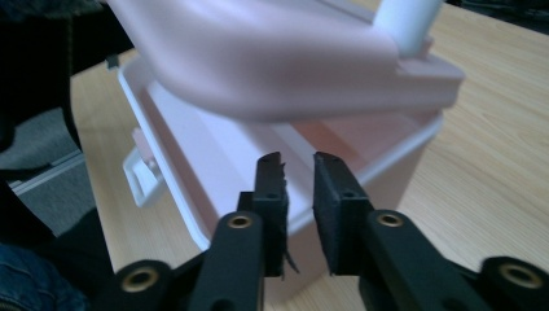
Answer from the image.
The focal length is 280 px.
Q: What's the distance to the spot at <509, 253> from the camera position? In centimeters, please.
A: Looks like 22.8 cm.
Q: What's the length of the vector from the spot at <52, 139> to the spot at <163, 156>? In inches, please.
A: Around 66.4 in.
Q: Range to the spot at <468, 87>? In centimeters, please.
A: That's 34.6 cm.
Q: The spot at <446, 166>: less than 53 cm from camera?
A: Yes.
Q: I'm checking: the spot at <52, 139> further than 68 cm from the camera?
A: Yes.
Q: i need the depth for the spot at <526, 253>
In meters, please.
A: Somewhere near 0.226 m.
